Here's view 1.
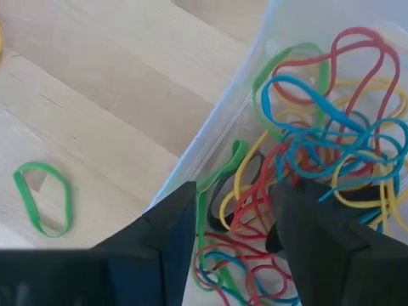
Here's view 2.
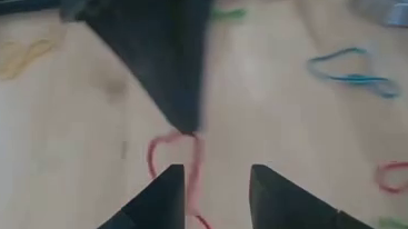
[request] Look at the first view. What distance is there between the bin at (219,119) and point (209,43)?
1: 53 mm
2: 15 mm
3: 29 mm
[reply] 1: 53 mm
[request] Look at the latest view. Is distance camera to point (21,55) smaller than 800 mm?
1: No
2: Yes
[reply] 2: Yes
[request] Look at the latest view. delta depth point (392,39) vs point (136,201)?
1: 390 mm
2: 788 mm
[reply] 1: 390 mm
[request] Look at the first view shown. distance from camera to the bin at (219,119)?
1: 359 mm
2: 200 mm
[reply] 2: 200 mm
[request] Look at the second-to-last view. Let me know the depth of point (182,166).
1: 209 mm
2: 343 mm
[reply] 1: 209 mm
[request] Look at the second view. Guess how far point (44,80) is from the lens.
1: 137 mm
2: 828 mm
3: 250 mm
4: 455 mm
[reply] 4: 455 mm
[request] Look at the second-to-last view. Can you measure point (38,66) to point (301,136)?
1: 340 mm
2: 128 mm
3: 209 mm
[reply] 3: 209 mm
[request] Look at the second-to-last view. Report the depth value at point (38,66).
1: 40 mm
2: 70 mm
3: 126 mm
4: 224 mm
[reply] 4: 224 mm
